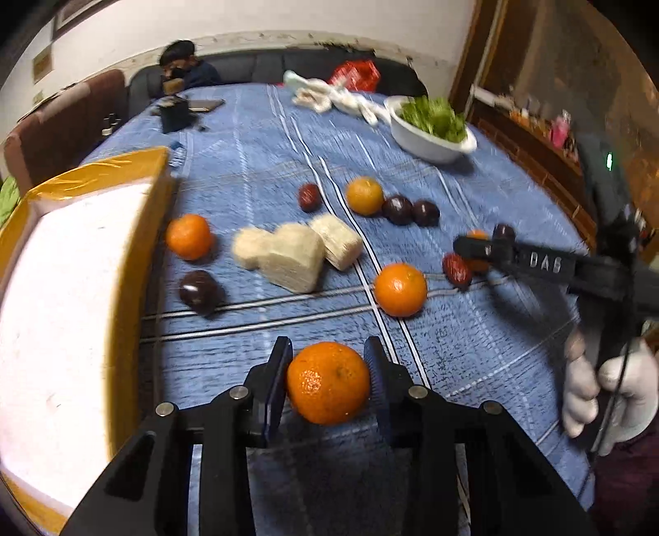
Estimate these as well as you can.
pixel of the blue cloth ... <474, 371>
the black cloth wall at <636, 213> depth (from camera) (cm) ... not in this picture
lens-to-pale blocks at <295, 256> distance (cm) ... 14
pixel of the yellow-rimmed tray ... <136, 264>
